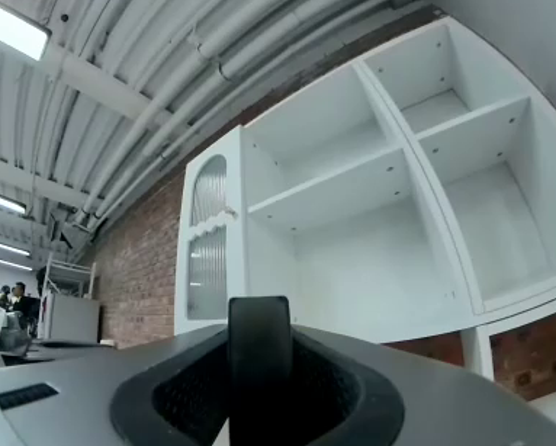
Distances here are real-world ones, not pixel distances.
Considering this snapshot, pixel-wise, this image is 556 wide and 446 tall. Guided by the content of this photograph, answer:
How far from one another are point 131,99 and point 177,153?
1.804 feet

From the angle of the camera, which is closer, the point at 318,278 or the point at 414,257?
the point at 414,257

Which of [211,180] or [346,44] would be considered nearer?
[211,180]

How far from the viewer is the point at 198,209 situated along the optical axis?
0.692 meters

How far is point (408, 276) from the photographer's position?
0.509m

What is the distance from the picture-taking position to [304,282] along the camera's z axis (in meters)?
0.673

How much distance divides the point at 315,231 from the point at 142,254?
5.069 feet

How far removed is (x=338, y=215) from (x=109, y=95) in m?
1.733

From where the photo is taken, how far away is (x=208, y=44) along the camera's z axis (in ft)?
2.905

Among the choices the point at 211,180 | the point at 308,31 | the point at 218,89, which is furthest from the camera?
the point at 218,89

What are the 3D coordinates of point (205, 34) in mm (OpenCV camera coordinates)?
(-454, -1227, 1109)

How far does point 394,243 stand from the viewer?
55.4 centimetres

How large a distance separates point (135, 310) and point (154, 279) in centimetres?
38.0

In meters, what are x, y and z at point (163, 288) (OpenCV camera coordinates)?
(-0.738, 0.428, 1.285)

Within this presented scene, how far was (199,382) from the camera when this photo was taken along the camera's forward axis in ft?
0.218

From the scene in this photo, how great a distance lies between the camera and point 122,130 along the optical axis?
167.8 cm

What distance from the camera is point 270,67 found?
1.057 metres

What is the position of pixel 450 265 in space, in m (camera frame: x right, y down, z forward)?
(0.264, 0.065, 0.288)

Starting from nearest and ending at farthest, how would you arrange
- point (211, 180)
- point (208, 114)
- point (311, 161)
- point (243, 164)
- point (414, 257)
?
point (414, 257), point (243, 164), point (211, 180), point (311, 161), point (208, 114)

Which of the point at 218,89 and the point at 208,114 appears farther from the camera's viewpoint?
the point at 208,114

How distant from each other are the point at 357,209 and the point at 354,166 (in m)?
0.205

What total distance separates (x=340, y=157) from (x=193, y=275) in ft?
1.994

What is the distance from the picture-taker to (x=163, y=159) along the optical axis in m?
1.568
